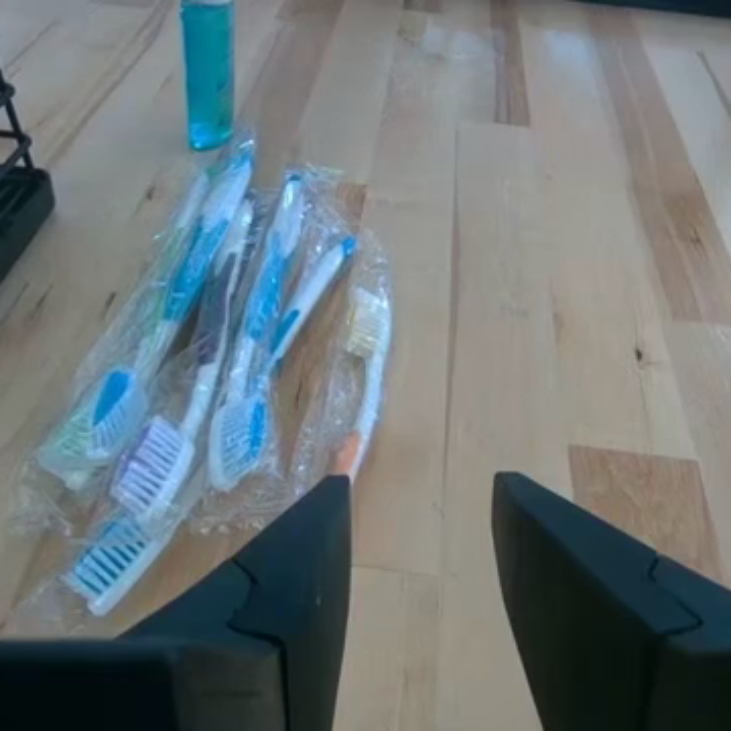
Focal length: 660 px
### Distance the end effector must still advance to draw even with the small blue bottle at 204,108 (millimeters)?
256 mm

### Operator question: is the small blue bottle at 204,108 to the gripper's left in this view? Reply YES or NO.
YES

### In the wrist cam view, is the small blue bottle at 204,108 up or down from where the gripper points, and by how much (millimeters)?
up 67 mm

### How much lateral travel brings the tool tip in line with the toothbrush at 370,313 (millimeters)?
left 10 mm

